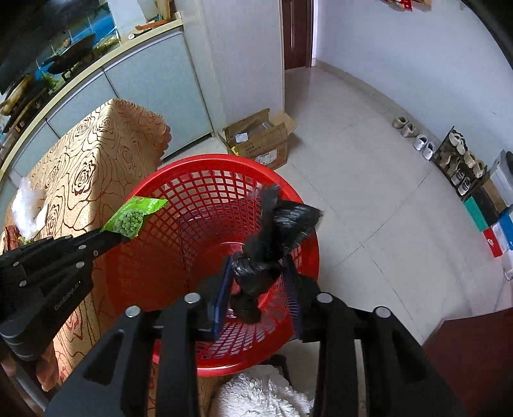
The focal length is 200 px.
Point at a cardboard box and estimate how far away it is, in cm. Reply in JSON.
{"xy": [264, 147], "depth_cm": 83.6}
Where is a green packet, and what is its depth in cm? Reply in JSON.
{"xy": [125, 222], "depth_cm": 14.0}
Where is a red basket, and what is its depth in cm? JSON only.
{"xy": [182, 245], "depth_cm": 27.1}
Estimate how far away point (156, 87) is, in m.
0.698
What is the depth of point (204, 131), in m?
1.091
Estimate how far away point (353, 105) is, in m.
1.248
